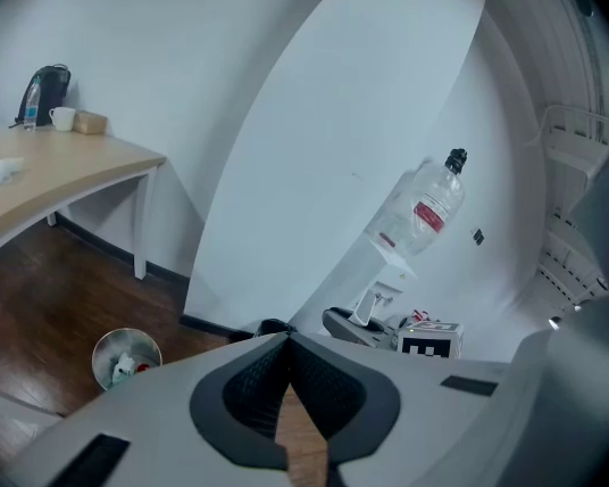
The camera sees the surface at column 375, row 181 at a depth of 55.2 cm.
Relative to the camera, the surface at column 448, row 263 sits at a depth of 129.1 cm.
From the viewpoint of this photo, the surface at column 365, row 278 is 76.5 cm away.
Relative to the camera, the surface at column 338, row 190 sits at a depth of 54.9 cm.
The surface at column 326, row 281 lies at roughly 100.4 cm from the camera.
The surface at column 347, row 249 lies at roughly 68.1 cm from the camera.
